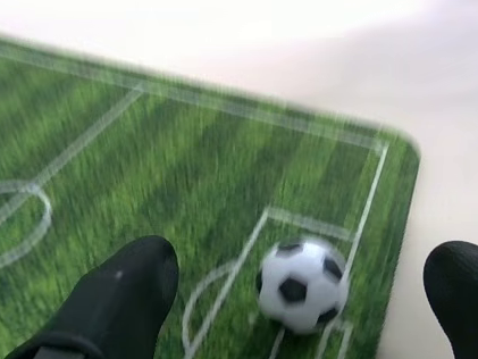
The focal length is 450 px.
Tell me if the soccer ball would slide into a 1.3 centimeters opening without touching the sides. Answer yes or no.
no
